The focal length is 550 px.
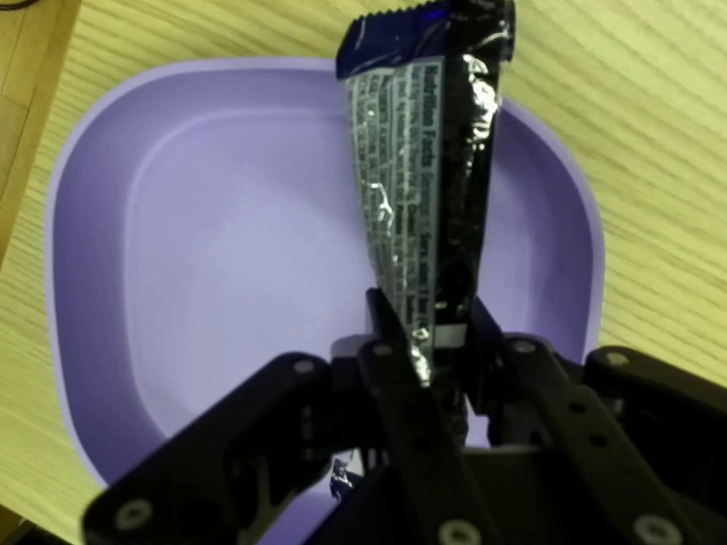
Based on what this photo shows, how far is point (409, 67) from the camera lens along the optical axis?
0.437ft

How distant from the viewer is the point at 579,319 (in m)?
0.177

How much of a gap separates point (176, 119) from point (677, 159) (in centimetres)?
16.8

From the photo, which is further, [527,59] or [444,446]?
[527,59]

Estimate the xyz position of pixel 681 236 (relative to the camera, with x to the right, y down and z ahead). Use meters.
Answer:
(0.105, -0.012, 0.192)

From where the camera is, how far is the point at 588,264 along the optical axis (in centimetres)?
17.1

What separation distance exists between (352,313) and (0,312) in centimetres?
15.5

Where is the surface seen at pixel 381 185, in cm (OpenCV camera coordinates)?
(0.4, -2.3, 14.4)

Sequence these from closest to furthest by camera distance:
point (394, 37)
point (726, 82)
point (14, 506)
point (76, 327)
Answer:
point (394, 37), point (726, 82), point (76, 327), point (14, 506)

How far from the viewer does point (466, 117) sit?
0.133 m

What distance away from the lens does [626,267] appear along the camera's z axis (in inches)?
7.75

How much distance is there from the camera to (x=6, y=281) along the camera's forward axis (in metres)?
0.225

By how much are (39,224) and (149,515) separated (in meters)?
0.180

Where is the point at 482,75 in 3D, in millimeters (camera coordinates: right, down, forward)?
(28, -46, 131)

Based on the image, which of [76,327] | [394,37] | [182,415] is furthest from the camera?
[182,415]

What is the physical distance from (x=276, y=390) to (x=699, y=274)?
15.7 centimetres

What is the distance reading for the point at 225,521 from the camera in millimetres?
80

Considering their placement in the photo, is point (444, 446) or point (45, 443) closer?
point (444, 446)

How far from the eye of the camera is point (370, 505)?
0.273ft

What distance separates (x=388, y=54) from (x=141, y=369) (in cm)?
16.4

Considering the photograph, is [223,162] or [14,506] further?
[14,506]

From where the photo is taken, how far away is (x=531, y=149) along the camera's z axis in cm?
16.9

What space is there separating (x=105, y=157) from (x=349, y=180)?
8.6 cm
